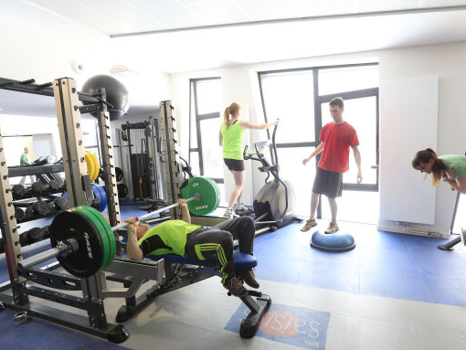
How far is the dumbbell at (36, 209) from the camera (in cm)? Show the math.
Opposite edges: (25, 210), (50, 210)
Actual size ≈ 23.6 cm
Apparent size = 50 - 25 = 25 px
Focal length ≈ 290 px
Distance from the camera = focal length · actual size / apparent size = 290 · 23.6 / 25 = 273.8 cm
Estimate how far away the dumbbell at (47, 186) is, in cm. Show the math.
Opposite edges: (30, 186), (60, 185)
Actual size ≈ 31.6 cm
Apparent size = √((60 - 30)² + (186 - 185)²) = 30 px
Distance from the camera = focal length · actual size / apparent size = 290 · 31.6 / 30 = 305.5 cm
